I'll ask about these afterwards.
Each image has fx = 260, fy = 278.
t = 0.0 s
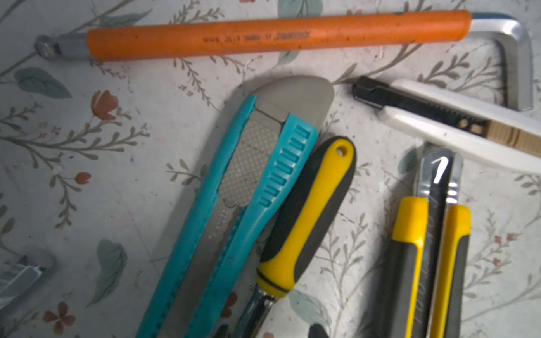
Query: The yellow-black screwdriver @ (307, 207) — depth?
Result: ~101 mm
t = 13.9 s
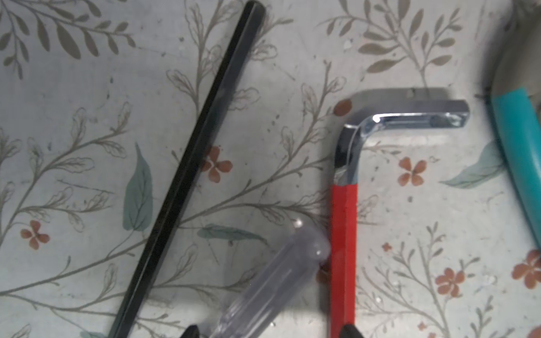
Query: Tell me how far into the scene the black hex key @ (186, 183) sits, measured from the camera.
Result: ~108 mm
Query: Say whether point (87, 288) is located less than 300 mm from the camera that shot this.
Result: Yes
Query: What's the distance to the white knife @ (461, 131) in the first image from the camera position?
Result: ~114 mm
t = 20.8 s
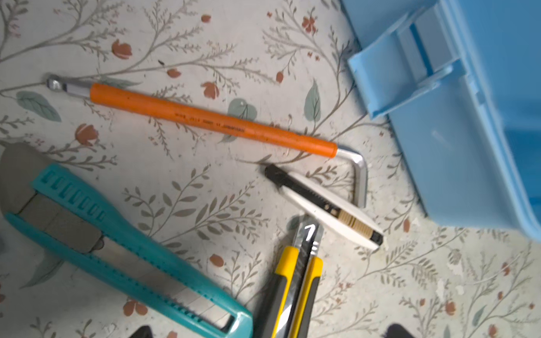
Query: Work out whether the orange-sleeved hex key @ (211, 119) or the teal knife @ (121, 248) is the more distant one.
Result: The orange-sleeved hex key
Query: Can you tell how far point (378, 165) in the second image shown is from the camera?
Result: ~111 mm
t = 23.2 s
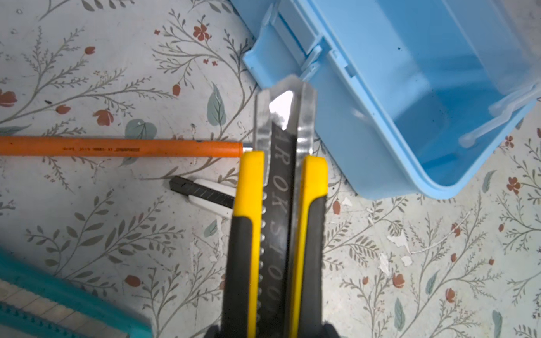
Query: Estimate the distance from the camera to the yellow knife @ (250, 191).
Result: ~78 mm
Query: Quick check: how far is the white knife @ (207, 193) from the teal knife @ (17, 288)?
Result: ~119 mm
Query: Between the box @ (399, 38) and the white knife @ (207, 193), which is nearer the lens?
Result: The white knife
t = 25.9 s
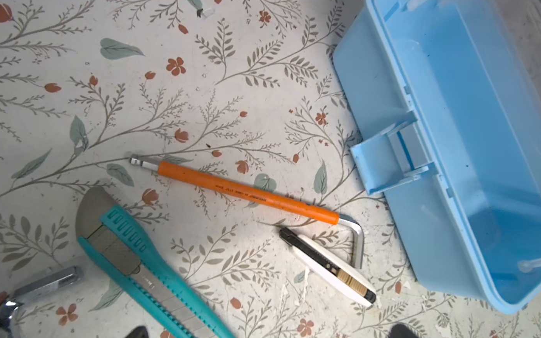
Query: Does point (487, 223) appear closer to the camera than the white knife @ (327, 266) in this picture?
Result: No
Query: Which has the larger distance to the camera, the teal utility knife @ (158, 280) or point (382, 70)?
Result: Point (382, 70)
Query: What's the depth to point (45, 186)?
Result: ~183 mm
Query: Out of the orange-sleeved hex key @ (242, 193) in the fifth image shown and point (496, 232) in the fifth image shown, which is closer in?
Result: The orange-sleeved hex key @ (242, 193) in the fifth image shown
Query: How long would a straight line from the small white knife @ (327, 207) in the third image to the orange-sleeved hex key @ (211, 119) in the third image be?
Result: ~97 mm
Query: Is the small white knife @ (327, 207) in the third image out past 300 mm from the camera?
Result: No
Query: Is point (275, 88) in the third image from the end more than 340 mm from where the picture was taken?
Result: No
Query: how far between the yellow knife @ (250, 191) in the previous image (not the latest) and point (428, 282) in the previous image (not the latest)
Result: ~226 mm
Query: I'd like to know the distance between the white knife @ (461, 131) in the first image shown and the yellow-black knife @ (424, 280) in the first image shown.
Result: ~62 mm
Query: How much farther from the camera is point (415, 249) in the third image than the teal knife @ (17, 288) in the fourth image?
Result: 69 mm
